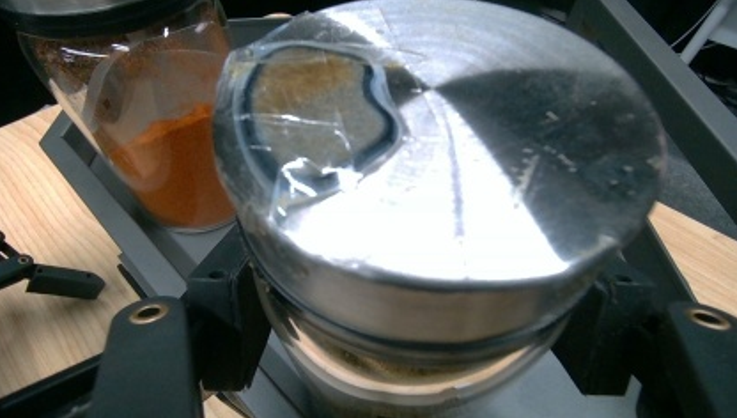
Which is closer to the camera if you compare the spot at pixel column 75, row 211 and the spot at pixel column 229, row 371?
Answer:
Measured from the camera, the closer of the spot at pixel column 75, row 211 and the spot at pixel column 229, row 371 is the spot at pixel column 229, row 371.
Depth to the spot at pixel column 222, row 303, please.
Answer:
The distance between the lens and the spot at pixel column 222, row 303 is 70 mm.
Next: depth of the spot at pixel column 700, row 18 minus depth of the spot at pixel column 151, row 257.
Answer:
Subtracting the depth of the spot at pixel column 151, row 257 from that of the spot at pixel column 700, row 18 gives 1216 mm.
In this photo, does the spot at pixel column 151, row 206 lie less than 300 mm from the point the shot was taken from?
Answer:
yes
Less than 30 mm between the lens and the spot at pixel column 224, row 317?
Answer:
no
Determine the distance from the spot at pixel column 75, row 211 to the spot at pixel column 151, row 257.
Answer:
Between the spot at pixel column 75, row 211 and the spot at pixel column 151, row 257, the distance is 236 mm.
